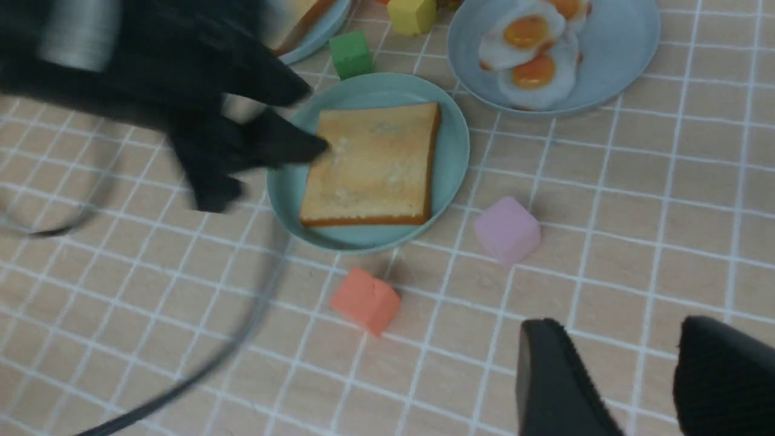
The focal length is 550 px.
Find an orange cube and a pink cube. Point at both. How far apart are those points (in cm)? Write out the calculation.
Orange cube: at (365, 300), depth ≈ 40.2 cm
Pink cube: at (508, 230), depth ≈ 40.0 cm
Gap in the image plane ≈ 11.6 cm
Depth gap = 40.2 - 40.0 = 0.2 cm
Distance = √(gap in the image plane² + depth gap²) = √(11.6² + 0.2²) = 11.6 cm
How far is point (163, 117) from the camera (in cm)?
26.9
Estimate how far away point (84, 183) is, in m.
0.583
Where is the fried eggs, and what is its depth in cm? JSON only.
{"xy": [533, 55], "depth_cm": 49.0}
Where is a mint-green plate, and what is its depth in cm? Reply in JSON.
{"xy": [453, 158], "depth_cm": 47.2}
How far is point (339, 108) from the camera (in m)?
0.536
